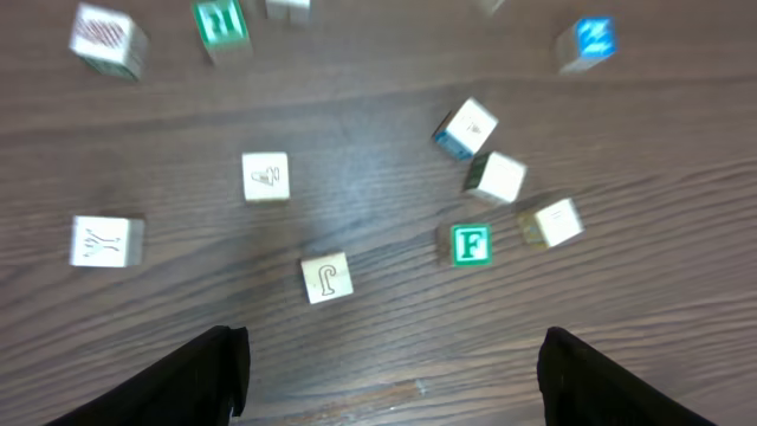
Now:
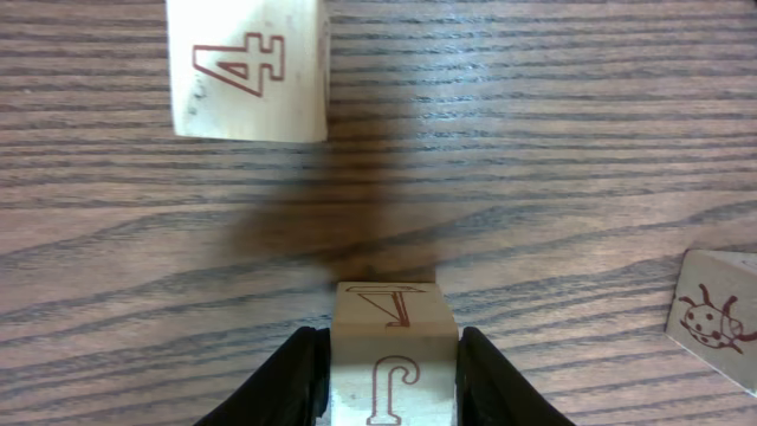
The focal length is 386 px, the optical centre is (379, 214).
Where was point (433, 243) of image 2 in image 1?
[338, 236]
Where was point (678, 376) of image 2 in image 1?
[451, 281]
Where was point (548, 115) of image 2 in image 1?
[372, 182]
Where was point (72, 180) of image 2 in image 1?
[189, 228]
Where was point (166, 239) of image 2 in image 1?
[228, 248]
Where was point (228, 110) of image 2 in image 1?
[263, 190]
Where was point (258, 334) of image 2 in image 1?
[269, 286]
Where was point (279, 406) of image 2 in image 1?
on the gripper
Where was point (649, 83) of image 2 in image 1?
[406, 167]
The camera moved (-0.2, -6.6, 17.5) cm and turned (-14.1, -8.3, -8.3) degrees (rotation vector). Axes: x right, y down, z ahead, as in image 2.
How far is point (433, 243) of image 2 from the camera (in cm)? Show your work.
In image 1: (338, 236)
Lens distortion: small
Without the rotation = (338, 236) rotated by (14.1, 8.3, 8.3) degrees = (398, 138)
Disparity in y = 138 - 243 = -105 px
Pixels from centre = 138 - 214 = -76 px
Depth = (focal length * move down - pixels from centre * move ahead) / disparity = (386 * (-6.6) - (-76) * 17.5) / (-105) = (-2547.6 - (-1330)) / (-105) = -1217.6 / (-105) = 11.6 cm
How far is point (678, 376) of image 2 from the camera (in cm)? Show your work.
In image 1: (451, 281)
Lens distortion: small
Without the rotation = (451, 281) rotated by (14.1, 8.3, 8.3) degrees = (505, 200)
Disparity in y = 200 - 376 = -176 px
Pixels from centre = 200 - 214 = -14 px
Depth = (focal length * move down - pixels from centre * move ahead) / disparity = (386 * (-6.6) - (-14) * 17.5) / (-176) = (-2547.6 - (-245)) / (-176) = -2302.6 / (-176) = 13.1 cm
